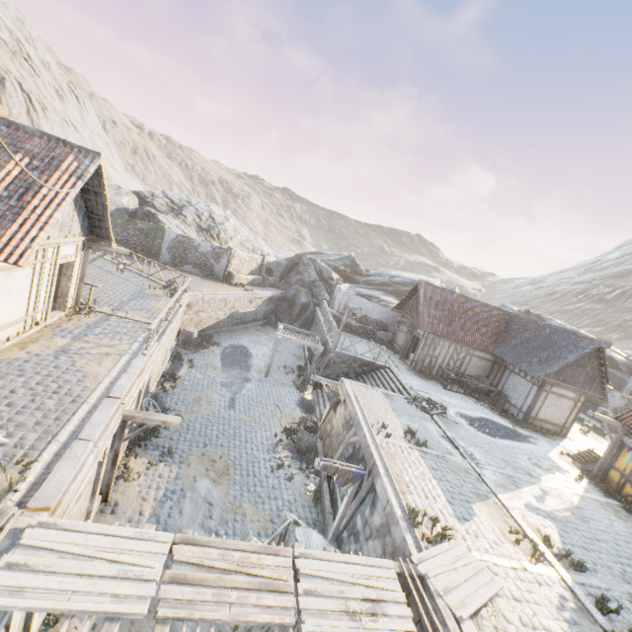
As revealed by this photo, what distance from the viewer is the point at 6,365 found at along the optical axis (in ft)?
27.3

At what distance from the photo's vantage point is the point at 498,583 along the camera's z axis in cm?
692

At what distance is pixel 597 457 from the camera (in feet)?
51.0

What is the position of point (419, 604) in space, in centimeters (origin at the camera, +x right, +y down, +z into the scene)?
(185, 519, 568)

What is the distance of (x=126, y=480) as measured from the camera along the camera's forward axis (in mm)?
10000

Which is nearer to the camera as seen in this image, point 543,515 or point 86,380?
point 86,380

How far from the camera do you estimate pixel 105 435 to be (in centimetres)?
720

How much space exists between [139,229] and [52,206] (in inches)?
815

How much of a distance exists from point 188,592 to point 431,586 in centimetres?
452

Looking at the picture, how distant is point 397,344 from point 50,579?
77.8 feet

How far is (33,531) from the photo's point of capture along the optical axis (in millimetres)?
4684

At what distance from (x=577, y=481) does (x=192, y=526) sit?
15427 millimetres

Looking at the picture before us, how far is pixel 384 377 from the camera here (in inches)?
778

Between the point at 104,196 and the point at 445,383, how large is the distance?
65.4ft

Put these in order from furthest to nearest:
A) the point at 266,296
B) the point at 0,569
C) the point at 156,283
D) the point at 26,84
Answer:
1. the point at 26,84
2. the point at 266,296
3. the point at 156,283
4. the point at 0,569

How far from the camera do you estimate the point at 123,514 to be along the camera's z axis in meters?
9.02

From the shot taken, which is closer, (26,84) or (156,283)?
(156,283)

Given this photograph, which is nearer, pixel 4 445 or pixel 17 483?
pixel 17 483

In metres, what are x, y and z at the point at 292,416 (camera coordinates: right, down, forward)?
(-1.27, 5.48, 17.27)

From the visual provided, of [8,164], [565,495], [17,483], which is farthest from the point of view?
[565,495]

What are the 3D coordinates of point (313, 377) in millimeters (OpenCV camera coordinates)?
(-122, 3053, 15633)

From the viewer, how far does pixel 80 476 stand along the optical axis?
6.05 metres

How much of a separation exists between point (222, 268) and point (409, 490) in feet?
81.2
